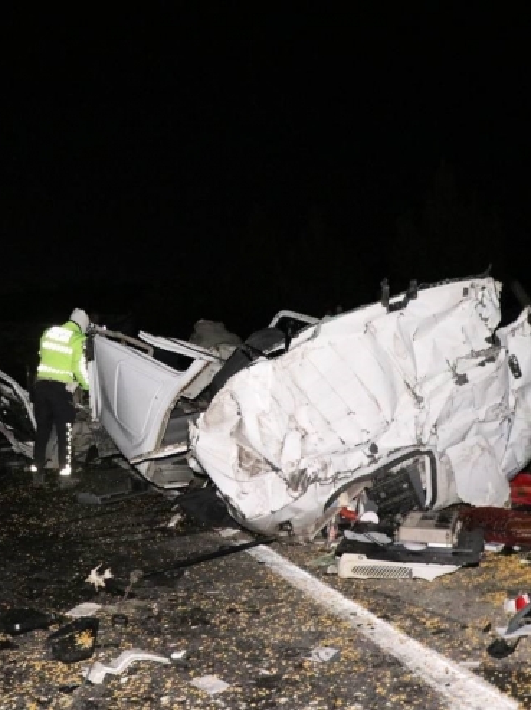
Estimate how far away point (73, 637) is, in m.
3.842
